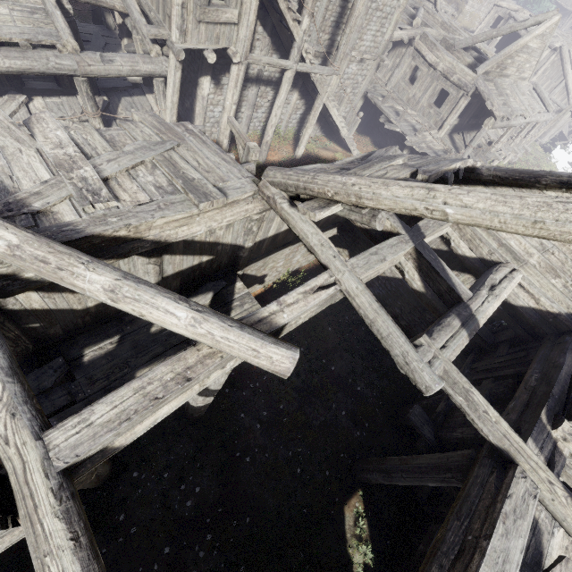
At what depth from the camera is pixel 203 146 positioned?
6.06 metres

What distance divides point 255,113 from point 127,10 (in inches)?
261

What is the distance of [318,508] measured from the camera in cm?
772

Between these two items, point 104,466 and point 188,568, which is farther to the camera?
point 188,568

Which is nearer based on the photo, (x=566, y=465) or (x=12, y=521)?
(x=12, y=521)

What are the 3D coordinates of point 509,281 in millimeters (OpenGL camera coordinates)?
(5247, 115, -6703)

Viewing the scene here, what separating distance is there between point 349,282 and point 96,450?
161 inches

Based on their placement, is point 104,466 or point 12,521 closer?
point 12,521

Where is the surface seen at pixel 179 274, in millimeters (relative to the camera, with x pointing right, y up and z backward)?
(-2448, 256, -6555)

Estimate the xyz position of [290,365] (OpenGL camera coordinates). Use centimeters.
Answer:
(5, -99, -359)

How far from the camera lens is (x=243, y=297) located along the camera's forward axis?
7695 millimetres

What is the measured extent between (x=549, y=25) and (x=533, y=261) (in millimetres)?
17376

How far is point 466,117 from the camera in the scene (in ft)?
59.5

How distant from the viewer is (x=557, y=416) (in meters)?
4.87

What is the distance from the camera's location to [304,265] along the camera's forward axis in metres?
12.3

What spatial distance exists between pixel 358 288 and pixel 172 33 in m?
9.82

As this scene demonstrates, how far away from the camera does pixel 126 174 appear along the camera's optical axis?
4.83m

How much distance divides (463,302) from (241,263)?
5271 mm

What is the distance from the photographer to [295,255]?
10578 mm

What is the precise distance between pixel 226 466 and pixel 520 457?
656cm

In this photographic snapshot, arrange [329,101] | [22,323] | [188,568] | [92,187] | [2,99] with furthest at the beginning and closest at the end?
[329,101] → [2,99] → [188,568] → [22,323] → [92,187]

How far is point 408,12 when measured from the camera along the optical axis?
18703 millimetres

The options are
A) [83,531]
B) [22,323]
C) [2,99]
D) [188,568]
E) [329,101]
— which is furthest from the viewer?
[329,101]
